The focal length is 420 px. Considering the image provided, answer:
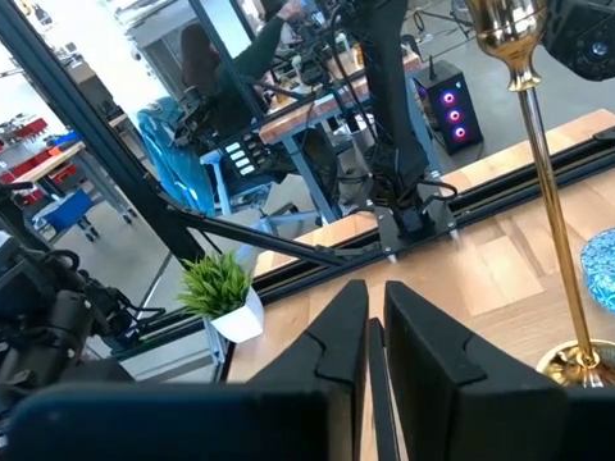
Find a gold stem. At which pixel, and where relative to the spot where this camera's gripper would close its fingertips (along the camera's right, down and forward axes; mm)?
(547,191), offset (85, -35, 63)

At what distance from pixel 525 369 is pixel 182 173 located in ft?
8.010

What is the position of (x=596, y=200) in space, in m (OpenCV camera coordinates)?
(0.410, -0.043, 0.556)

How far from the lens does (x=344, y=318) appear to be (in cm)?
8.0

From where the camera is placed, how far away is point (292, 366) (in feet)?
0.206

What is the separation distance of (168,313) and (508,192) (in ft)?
2.276

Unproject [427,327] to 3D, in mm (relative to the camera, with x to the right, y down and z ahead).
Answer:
(22, 18, 76)

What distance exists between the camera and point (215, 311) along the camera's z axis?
0.661 meters

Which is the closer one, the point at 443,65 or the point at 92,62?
the point at 443,65

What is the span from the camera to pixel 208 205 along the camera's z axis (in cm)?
247.1

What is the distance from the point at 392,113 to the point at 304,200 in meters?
2.276

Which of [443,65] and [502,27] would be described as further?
[443,65]

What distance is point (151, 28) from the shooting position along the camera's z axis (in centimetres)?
472.7

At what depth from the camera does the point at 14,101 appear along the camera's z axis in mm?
4994

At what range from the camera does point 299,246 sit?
0.703 meters

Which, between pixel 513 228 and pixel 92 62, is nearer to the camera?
pixel 513 228

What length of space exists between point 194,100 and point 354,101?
2.639 feet

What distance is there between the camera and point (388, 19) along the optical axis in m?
0.482
